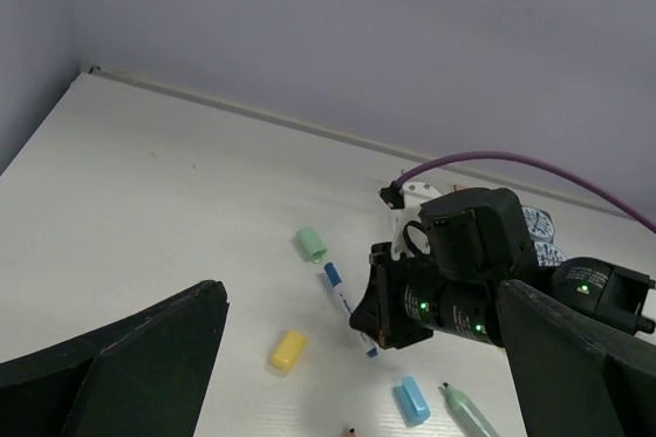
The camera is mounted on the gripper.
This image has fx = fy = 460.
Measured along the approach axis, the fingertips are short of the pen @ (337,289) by 21.3 cm.
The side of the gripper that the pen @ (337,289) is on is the left.
